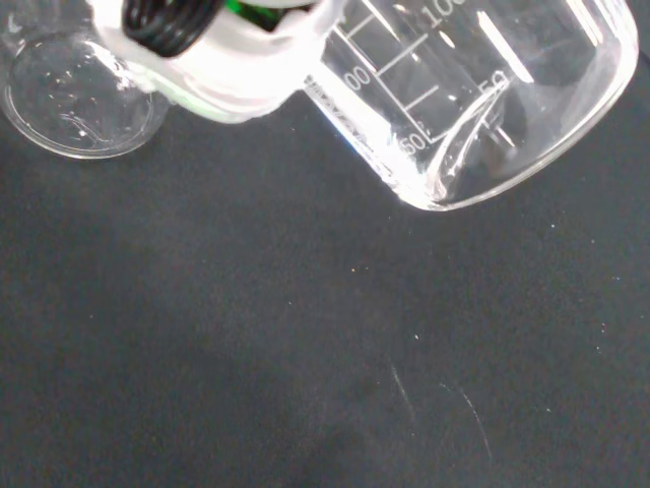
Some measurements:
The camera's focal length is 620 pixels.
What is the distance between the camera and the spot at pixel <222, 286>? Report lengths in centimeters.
24.4 centimeters.
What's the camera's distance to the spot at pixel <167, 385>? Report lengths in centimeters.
Looks like 22.2 centimeters.
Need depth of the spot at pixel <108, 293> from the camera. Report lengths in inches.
Roughly 8.8 inches from the viewpoint.
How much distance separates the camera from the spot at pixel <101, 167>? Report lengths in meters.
Depth: 0.238 meters.
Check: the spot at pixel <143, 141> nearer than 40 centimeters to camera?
Yes.
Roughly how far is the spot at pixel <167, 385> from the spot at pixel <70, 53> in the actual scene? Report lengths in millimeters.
Close to 135 millimeters.
